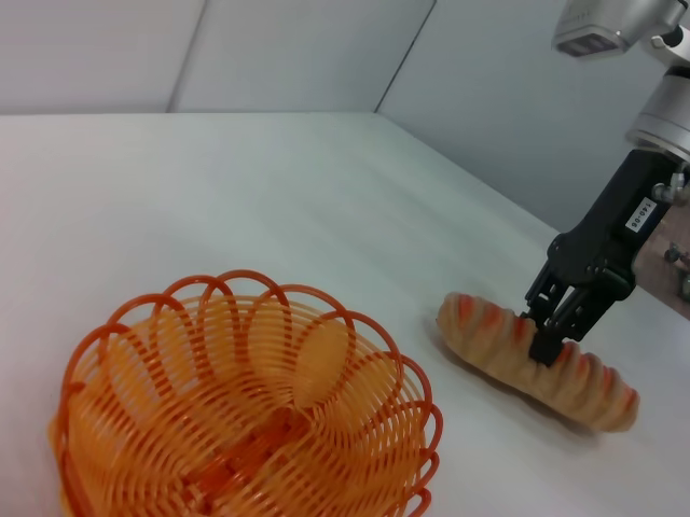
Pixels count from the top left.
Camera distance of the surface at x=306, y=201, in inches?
Approx. 20.9 inches
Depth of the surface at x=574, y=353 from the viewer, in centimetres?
Approx. 41.6 centimetres
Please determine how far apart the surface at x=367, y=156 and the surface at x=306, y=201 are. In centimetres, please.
Approx. 18.9 centimetres
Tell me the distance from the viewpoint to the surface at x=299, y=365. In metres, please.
Approx. 0.315 metres
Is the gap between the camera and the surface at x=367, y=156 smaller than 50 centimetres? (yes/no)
No
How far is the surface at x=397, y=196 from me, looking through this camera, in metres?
Approx. 0.639 metres
